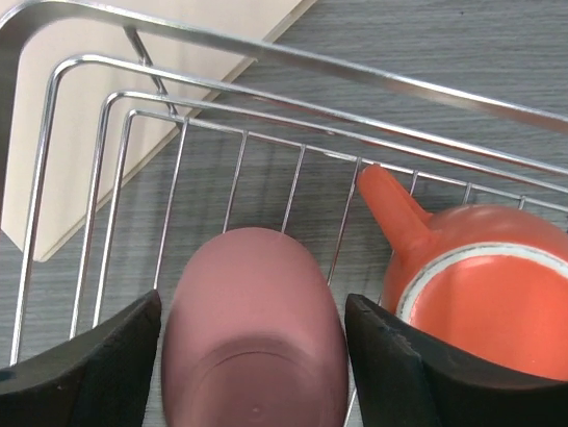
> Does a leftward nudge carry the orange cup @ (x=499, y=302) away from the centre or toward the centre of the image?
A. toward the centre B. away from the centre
A
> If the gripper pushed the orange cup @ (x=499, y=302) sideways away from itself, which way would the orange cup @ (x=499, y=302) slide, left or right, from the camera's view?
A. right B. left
A
